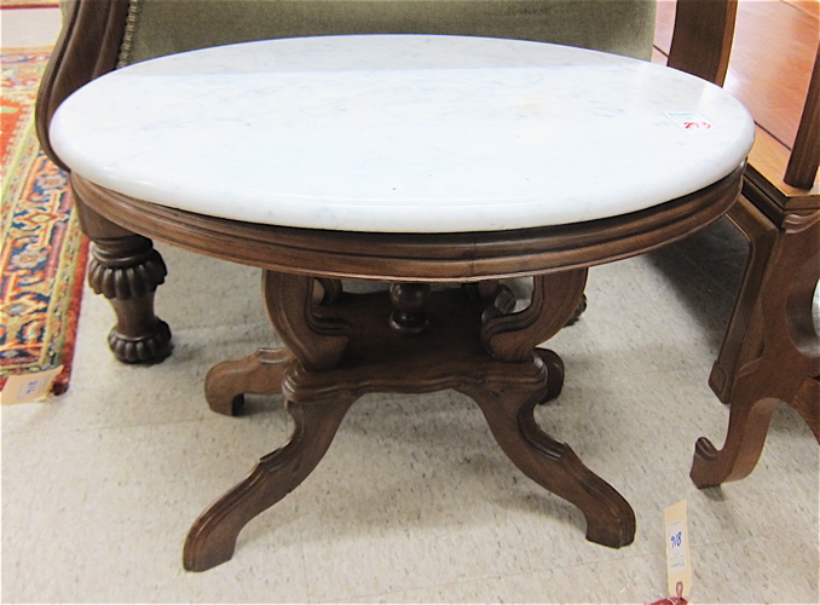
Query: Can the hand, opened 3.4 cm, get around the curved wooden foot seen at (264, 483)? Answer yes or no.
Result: no
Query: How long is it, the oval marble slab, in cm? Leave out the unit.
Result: 72
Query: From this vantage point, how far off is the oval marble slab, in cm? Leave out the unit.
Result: 119
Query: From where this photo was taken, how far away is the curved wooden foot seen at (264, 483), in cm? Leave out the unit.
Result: 143
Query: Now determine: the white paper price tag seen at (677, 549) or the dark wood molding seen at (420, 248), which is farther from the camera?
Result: white paper price tag
